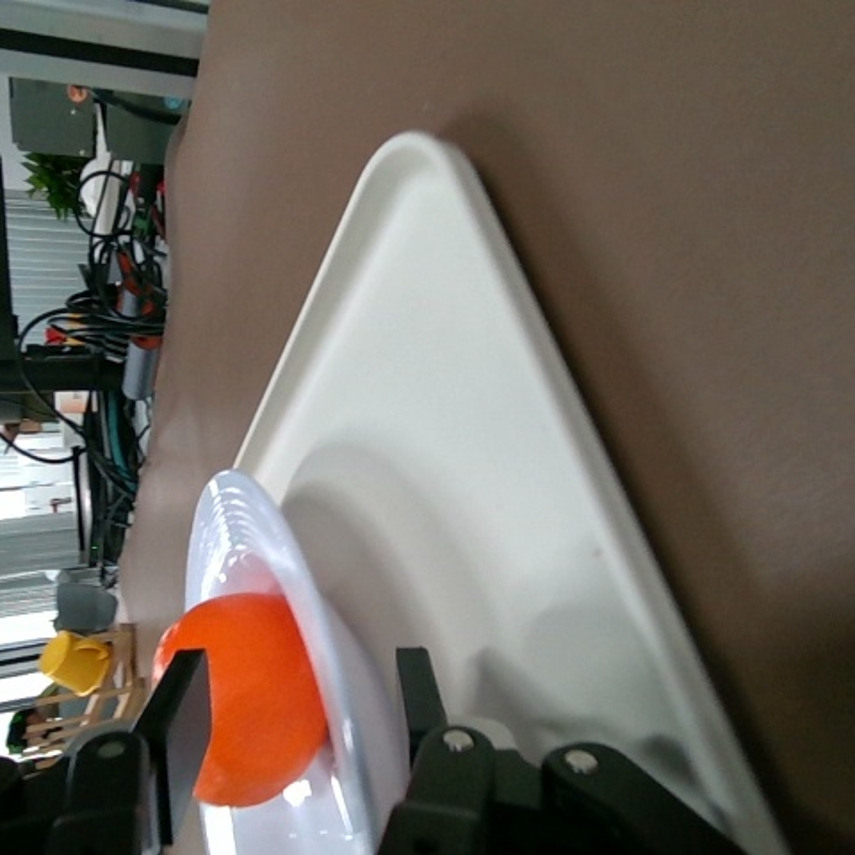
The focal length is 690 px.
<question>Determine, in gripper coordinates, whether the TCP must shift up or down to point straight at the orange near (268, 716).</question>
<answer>You'd move down.</answer>
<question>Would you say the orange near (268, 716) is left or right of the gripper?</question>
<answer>For the orange near (268, 716), it's left.</answer>
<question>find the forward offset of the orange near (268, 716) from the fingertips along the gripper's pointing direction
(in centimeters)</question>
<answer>I'd say 5.3 cm.</answer>
